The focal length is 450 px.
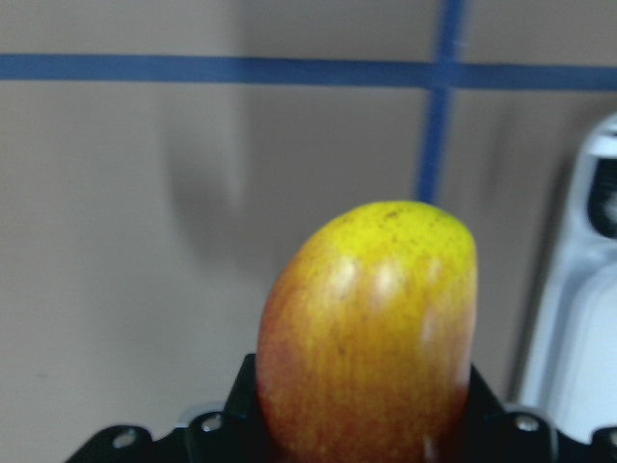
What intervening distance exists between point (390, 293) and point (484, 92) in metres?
0.125

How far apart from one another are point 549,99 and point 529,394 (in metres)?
0.145

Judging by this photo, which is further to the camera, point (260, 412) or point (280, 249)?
point (280, 249)

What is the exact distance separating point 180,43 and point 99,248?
0.101 metres

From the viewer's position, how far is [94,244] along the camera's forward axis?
0.694 ft

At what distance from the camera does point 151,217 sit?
20.8cm

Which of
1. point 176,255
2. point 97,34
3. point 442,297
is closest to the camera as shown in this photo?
point 442,297

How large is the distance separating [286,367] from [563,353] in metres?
0.171

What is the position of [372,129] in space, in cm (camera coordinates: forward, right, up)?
(19.8, 2.5, 4.4)

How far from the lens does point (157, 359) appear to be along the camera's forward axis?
9.10 inches

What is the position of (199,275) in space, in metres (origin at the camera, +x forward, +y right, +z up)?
(0.217, -0.056, -0.022)

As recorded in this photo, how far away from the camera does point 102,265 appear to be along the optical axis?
21.5 cm

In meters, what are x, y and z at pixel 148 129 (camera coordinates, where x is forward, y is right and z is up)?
(0.195, -0.072, 0.043)

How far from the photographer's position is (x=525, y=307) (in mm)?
221

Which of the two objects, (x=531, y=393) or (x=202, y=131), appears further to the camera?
(x=531, y=393)

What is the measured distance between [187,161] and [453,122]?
0.388 feet

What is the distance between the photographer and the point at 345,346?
0.107m

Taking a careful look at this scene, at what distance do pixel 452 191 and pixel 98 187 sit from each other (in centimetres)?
16.0

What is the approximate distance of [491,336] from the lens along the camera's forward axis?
226 millimetres

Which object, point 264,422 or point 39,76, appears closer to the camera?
point 264,422

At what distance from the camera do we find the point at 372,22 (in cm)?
18.4

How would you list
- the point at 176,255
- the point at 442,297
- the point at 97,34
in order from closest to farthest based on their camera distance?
the point at 442,297 → the point at 97,34 → the point at 176,255

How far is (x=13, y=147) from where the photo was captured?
19.6cm
